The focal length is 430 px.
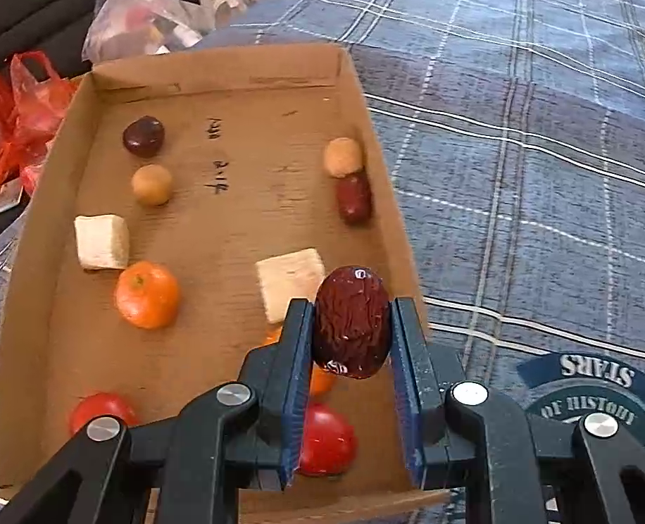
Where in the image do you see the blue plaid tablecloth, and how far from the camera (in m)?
(581, 196), 0.264 m

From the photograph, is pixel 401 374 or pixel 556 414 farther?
pixel 556 414

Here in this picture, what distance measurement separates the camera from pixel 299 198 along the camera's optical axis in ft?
0.864

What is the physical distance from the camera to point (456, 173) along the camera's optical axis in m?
0.278

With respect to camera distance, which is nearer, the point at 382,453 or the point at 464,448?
the point at 464,448

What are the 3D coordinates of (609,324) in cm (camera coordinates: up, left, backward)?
(-4.3, -16.9, -21.7)

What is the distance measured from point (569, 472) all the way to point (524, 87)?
1.041 feet

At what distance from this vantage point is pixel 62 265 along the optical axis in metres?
0.234

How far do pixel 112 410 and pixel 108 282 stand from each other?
0.084m

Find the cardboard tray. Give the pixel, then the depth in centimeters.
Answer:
(232, 82), 30.9 centimeters

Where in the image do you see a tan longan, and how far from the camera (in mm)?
(153, 186), 241 mm

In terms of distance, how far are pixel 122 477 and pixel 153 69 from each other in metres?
0.304

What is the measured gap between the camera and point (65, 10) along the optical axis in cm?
74.2

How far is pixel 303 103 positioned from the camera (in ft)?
1.011

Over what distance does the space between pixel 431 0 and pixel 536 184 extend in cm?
26.9

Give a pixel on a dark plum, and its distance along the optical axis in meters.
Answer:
(143, 136), 0.264 meters

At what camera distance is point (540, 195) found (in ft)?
0.865

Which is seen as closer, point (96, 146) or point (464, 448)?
point (464, 448)

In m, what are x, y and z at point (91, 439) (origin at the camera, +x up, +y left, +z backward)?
(-0.035, 0.044, -0.071)

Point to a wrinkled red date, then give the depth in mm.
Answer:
(355, 333), 113 mm

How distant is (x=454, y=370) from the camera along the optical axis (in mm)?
92

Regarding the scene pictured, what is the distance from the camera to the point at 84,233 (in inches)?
8.46
